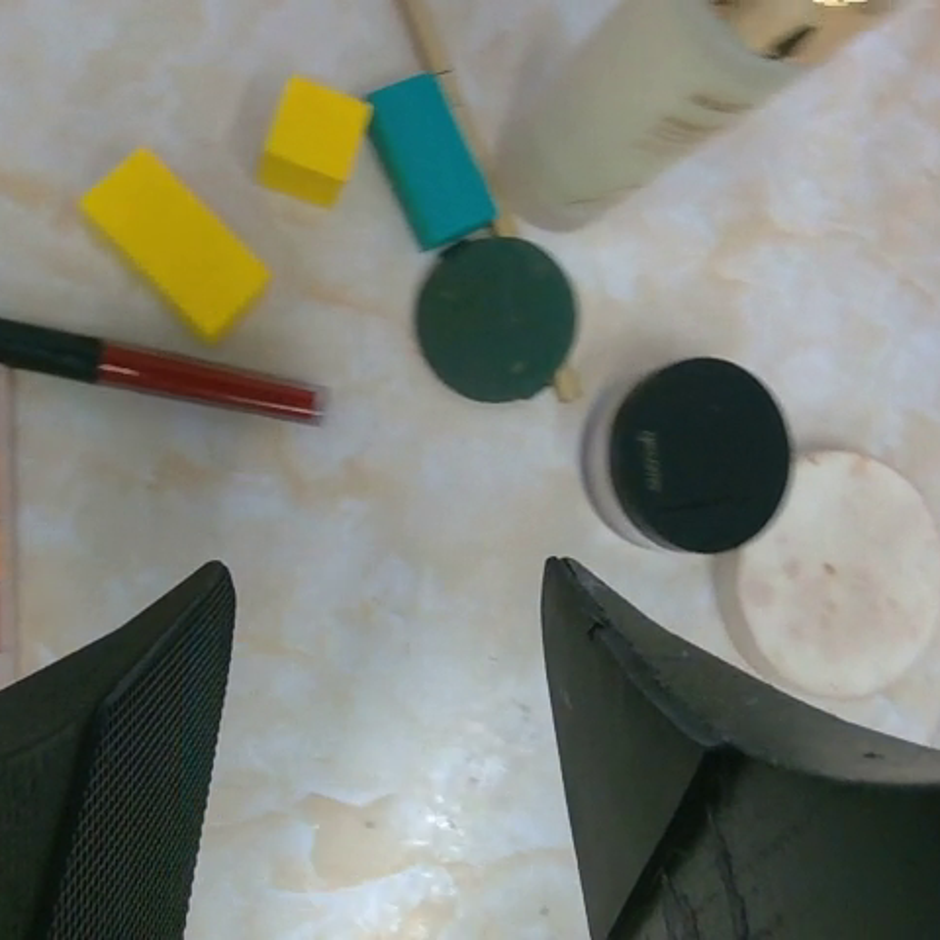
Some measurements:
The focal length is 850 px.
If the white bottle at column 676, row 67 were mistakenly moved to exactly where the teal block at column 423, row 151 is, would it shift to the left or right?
Left.
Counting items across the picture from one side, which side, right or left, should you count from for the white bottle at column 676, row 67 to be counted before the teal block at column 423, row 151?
Right.
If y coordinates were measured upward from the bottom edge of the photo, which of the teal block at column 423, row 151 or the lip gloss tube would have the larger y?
The teal block.
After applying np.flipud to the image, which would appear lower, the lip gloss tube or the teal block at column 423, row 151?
The teal block.
